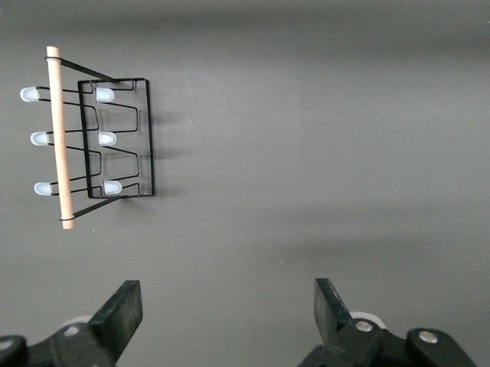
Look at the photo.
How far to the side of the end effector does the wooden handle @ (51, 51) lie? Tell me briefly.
That's 0.25 meters left.
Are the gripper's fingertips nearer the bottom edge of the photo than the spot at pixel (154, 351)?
No.
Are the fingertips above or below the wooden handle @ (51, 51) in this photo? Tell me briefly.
In the photo, the fingertips are below the wooden handle @ (51, 51).
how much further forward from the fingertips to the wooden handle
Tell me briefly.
I'd say 0.24 meters.
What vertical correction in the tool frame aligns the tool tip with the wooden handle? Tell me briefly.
Nudge it 0.22 meters up.
